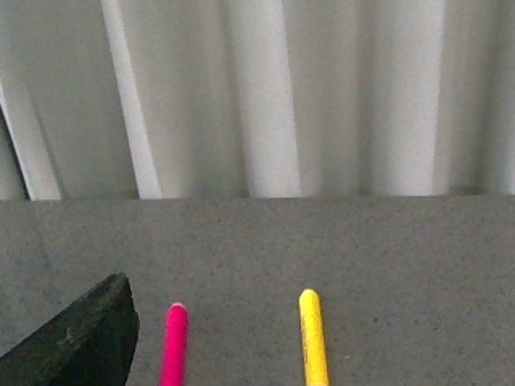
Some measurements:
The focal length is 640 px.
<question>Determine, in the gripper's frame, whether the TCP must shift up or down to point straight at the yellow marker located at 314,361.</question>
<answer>Down</answer>
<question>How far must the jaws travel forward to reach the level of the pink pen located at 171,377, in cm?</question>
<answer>22.7 cm</answer>
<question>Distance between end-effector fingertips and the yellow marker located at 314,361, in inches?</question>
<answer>14.8 in</answer>
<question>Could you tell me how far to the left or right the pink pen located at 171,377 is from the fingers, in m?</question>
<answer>Left by 0.122 m</answer>
